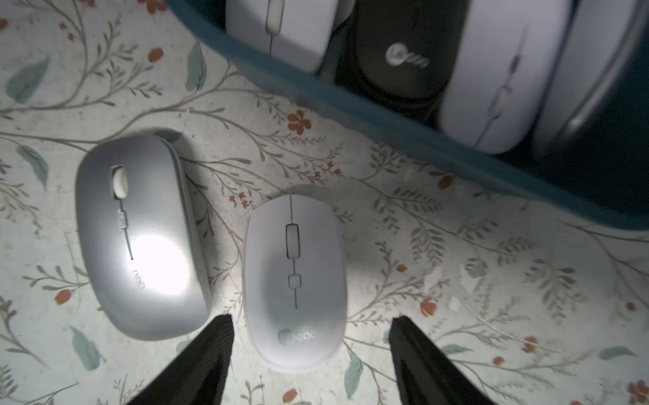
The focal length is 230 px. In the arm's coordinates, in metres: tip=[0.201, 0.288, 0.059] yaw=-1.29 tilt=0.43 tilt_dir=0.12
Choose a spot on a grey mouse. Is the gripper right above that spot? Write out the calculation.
Grey mouse: at (138, 237)
Spot straight below the gripper: (313, 300)
Error right in the picture ≈ -0.089 m
Error up in the picture ≈ 0.031 m
Picture right, in the arm's axes = (cos(yaw), sin(yaw)) = (cos(-1.29), sin(-1.29)) = (0.277, -0.961)
Picture up, in the arm's axes = (-sin(yaw), cos(yaw)) = (0.961, 0.277)
Move = error right × picture right + error up × picture up = -0.089 × (0.277, -0.961) + 0.031 × (0.961, 0.277) = (0.005, 0.094) m
New position = tip + move = (0.201, 0.288) + (0.005, 0.094) = (0.206, 0.382) m
Length of the move = √(0.005² + 0.094²) = 0.094 m
Lined up (within 0.02 m)? 0.094 ≥ 0.02, so no
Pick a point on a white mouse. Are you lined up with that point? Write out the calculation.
White mouse: at (294, 256)
Spot straight below the gripper: (313, 300)
Error right in the picture ≈ -0.010 m
Error up in the picture ≈ 0.020 m
Picture right, in the arm's axes = (cos(yaw), sin(yaw)) = (cos(-1.29), sin(-1.29)) = (0.277, -0.961)
Picture up, in the arm's axes = (-sin(yaw), cos(yaw)) = (0.961, 0.277)
Move = error right × picture right + error up × picture up = -0.010 × (0.277, -0.961) + 0.020 × (0.961, 0.277) = (0.016, 0.015) m
New position = tip + move = (0.201, 0.288) + (0.016, 0.015) = (0.217, 0.303) m
Length of the move = √(0.016² + 0.015²) = 0.022 m
Lined up (within 0.02 m)? 0.022 ≥ 0.02, so no
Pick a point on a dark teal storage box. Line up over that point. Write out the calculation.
Dark teal storage box: at (505, 176)
Spot straight below the gripper: (313, 300)
Error right in the picture ≈ 0.067 m
Error up in the picture ≈ 0.059 m
Picture right, in the arm's axes = (cos(yaw), sin(yaw)) = (cos(-1.29), sin(-1.29)) = (0.277, -0.961)
Picture up, in the arm's axes = (-sin(yaw), cos(yaw)) = (0.961, 0.277)
Move = error right × picture right + error up × picture up = 0.067 × (0.277, -0.961) + 0.059 × (0.961, 0.277) = (0.075, -0.048) m
New position = tip + move = (0.201, 0.288) + (0.075, -0.048) = (0.276, 0.240) m
Length of the move = √(0.075² + (-0.048)²) = 0.089 m
Lined up to begin with (within 0.02 m)? 0.089 ≥ 0.02, so no
